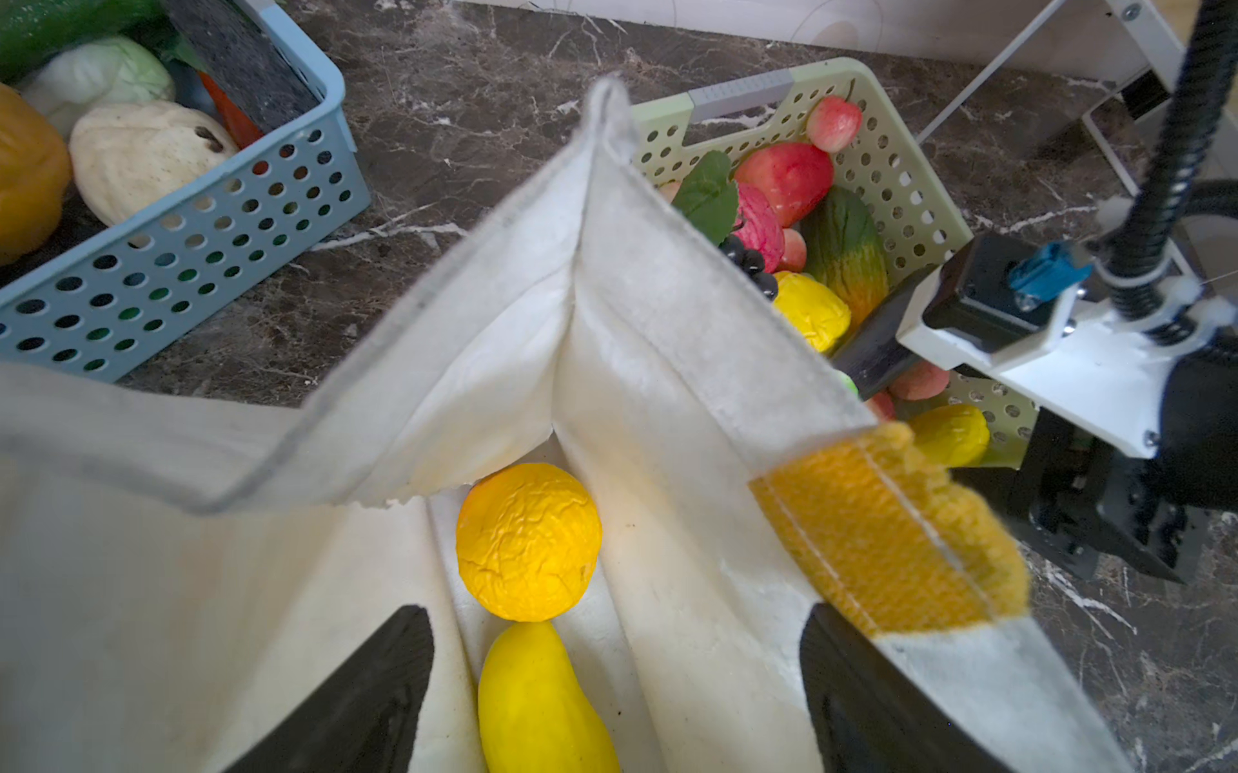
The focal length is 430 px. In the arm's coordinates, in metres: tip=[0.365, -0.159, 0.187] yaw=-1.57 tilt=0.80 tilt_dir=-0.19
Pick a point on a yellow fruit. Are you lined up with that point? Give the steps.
Yellow fruit: at (530, 524)
Where the gripper would land if lowered straight down: (563, 585)
Gap right in the image ~ -0.016 m
Gap up in the image ~ 0.025 m
Image right, in the arm's axes = (cos(yaw), sin(yaw)) = (cos(-1.57), sin(-1.57)) = (0.001, -1.000)
Image up, in the arm's axes = (-sin(yaw), cos(yaw)) = (1.000, 0.001)
Move = gap right * image right + gap up * image up = -0.016 * (0.001, -1.000) + 0.025 * (1.000, 0.001) = (0.025, 0.016) m
Goal = tip + move = (0.365, -0.159) + (0.025, 0.016) = (0.390, -0.143) m
Distance to move = sqrt(0.025**2 + 0.016**2) = 0.030 m
Lined up (within 0.02 m)? 0.030 >= 0.02, so no
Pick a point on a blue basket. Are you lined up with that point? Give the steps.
Blue basket: at (109, 301)
Where the gripper would land if lowered straight down: (563, 585)
Gap right in the image ~ -0.219 m
Gap up in the image ~ 0.122 m
Image right, in the arm's axes = (cos(yaw), sin(yaw)) = (cos(-1.57), sin(-1.57)) = (0.001, -1.000)
Image up, in the arm's axes = (-sin(yaw), cos(yaw)) = (1.000, 0.001)
Move = gap right * image right + gap up * image up = -0.219 * (0.001, -1.000) + 0.122 * (1.000, 0.001) = (0.122, 0.219) m
Goal = tip + move = (0.365, -0.159) + (0.122, 0.219) = (0.487, 0.060) m
Distance to move = sqrt(0.122**2 + 0.219**2) = 0.251 m
Lined up (within 0.02 m)? 0.251 >= 0.02, so no
